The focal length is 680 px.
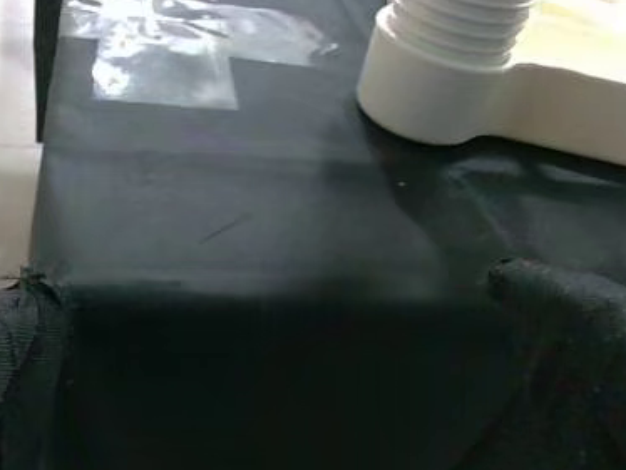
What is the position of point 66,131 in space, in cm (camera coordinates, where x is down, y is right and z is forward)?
(-3.1, -7.3, 19.5)

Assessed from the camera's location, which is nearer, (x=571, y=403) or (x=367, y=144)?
(x=571, y=403)

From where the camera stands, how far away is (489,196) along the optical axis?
0.772ft

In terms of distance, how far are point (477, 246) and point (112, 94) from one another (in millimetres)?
125

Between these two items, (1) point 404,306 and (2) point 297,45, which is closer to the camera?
(1) point 404,306

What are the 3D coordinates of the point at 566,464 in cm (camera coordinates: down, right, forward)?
(2.8, 3.1, 8.7)

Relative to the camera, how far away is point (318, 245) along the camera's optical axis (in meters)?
0.192

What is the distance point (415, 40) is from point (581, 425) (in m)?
0.168

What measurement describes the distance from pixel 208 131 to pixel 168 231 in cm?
5.2

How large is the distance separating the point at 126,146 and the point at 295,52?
0.321 feet

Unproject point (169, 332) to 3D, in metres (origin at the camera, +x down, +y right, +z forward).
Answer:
(0.024, -0.035, 0.166)

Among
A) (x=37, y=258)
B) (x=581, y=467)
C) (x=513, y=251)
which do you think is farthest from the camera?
(x=513, y=251)

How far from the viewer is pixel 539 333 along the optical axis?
0.096 m

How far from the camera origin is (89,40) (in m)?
0.235

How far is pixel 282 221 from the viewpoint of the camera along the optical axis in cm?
19.4

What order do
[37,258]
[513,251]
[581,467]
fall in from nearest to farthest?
[581,467], [37,258], [513,251]

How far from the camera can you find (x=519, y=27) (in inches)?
9.02

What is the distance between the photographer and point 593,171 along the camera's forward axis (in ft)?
0.870

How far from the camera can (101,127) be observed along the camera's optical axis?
0.202 meters

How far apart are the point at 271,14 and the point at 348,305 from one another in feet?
0.514

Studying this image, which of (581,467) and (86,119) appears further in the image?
(86,119)

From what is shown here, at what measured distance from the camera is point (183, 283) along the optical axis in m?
0.166

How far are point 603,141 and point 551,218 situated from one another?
4.8 cm
